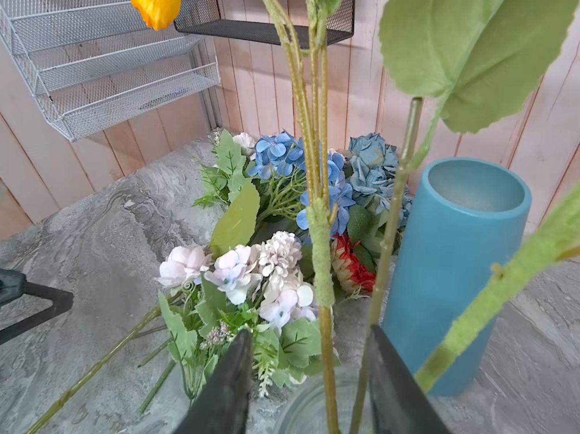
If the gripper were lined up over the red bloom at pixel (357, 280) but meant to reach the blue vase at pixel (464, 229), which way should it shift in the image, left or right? Right.
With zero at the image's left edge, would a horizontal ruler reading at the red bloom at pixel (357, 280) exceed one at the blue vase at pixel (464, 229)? No.
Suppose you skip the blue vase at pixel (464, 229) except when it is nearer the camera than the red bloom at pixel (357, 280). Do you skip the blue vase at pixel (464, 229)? No.
